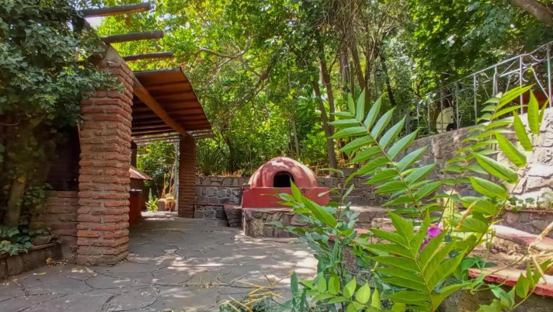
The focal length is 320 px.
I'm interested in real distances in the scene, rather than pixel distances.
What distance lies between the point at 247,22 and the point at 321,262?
7.60 meters

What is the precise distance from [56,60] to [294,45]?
5.30m

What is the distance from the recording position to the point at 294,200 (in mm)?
1061

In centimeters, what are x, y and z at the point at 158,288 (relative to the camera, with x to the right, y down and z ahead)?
(-112, 125, 288)

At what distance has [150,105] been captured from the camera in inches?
215

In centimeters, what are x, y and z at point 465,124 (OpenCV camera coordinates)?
(421, -68, 738)

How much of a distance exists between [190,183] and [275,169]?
3.21 meters

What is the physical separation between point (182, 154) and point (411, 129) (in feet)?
20.4

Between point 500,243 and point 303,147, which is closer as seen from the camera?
point 500,243

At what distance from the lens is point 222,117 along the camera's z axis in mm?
9354

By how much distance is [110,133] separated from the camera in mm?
3781

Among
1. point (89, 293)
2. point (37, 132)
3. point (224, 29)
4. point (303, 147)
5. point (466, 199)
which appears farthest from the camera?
point (303, 147)

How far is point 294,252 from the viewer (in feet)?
15.1

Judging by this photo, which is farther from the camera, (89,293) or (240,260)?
(240,260)

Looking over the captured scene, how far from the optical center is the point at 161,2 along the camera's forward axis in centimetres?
855

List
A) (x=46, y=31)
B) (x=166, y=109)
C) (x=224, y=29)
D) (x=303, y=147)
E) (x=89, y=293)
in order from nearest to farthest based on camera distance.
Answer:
(x=89, y=293)
(x=46, y=31)
(x=166, y=109)
(x=224, y=29)
(x=303, y=147)

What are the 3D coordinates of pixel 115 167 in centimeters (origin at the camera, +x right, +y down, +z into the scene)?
(-194, 15, 375)

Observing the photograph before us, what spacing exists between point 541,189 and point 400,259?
14.2 feet

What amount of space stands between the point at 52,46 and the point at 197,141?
8842mm

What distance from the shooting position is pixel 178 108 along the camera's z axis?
21.0 feet

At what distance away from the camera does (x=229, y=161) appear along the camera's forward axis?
38.2ft

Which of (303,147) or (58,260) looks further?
(303,147)

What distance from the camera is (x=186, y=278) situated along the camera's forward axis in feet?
10.5
